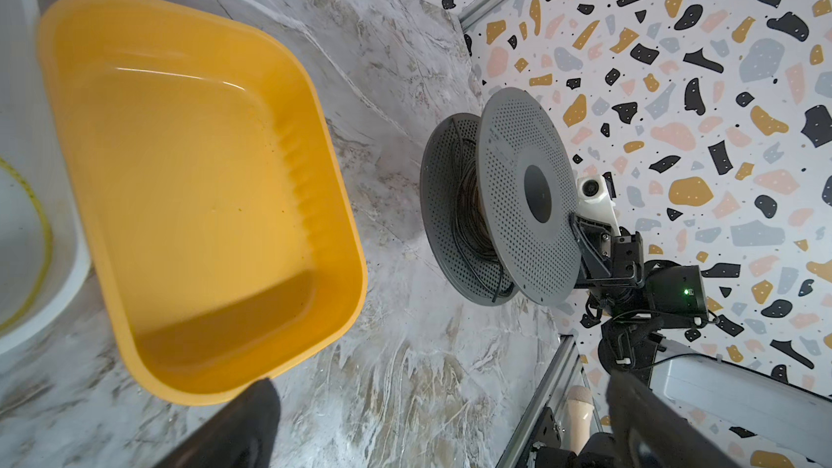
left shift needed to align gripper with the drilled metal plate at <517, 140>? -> no
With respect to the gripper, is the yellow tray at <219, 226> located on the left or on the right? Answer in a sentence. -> To reach the yellow tray at <219, 226>, the hand has to go left.
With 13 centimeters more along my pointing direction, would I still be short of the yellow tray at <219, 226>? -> yes
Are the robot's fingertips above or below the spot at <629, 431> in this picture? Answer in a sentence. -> In the picture, the robot's fingertips are above the spot at <629, 431>.
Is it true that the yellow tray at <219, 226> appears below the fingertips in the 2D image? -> No.
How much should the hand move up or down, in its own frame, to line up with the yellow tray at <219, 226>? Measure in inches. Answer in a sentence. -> The gripper's vertical error to the yellow tray at <219, 226>, expressed in its own frame, is 1.7 inches down.
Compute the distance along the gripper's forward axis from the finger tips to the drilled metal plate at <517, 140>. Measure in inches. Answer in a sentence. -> The remaining forward travel before the fingers are even with the drilled metal plate at <517, 140> is 9.6 inches.
